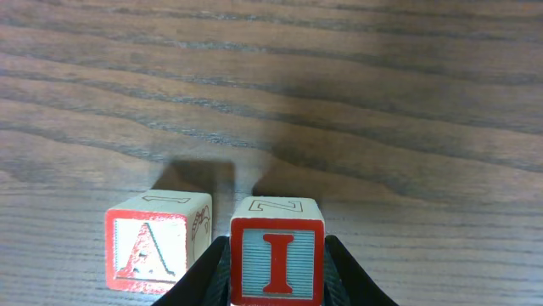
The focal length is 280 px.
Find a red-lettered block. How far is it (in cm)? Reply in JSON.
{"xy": [276, 223], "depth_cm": 8.4}
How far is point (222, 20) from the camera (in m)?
0.12
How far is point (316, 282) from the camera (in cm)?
8.2
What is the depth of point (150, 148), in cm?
12.3
